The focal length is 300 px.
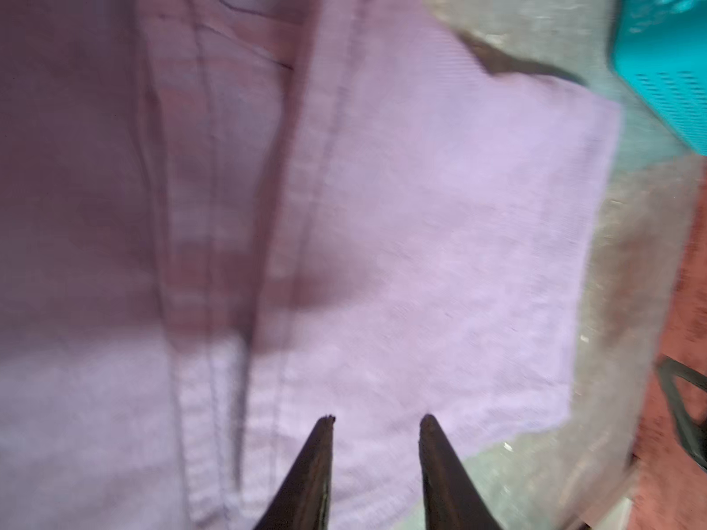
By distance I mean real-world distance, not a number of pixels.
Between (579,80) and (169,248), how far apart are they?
27.6 cm

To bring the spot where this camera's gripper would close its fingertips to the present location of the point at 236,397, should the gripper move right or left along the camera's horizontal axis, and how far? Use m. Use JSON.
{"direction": "left", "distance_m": 0.056}

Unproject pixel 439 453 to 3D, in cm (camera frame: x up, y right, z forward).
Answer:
(-4.5, 2.2, 7.4)

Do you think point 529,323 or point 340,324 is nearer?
point 340,324

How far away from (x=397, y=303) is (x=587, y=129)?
0.18 meters

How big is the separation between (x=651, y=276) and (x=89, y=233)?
0.54m

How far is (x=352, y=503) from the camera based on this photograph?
146 millimetres

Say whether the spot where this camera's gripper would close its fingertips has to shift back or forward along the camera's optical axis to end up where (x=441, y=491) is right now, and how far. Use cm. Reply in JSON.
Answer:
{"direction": "back", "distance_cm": 3.0}

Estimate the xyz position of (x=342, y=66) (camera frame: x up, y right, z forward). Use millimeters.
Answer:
(57, -3, 91)

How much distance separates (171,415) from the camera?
4.70 inches

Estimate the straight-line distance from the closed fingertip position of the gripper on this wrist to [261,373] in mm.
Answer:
48

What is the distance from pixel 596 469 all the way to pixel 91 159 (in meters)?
0.60

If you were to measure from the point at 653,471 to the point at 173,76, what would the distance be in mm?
812

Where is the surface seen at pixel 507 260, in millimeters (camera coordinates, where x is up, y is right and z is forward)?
(2, 90, 165)

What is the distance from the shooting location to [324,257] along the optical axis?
116 millimetres

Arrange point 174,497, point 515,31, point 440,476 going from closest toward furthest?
1. point 440,476
2. point 174,497
3. point 515,31

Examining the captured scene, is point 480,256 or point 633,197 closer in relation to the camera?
point 480,256

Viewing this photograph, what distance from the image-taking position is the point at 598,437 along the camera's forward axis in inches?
14.70

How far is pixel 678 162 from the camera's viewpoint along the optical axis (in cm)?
32.7

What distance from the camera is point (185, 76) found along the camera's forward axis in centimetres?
9.6

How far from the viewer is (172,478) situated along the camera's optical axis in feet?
0.40

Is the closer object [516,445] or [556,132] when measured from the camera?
[556,132]

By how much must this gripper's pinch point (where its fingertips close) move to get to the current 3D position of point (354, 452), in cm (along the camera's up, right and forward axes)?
(-3.3, -0.7, 4.5)

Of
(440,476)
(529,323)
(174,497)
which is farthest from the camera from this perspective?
(529,323)

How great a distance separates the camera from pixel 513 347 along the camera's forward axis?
7.45 inches

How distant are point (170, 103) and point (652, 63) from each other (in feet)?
1.01

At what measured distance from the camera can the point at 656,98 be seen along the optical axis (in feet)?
0.79
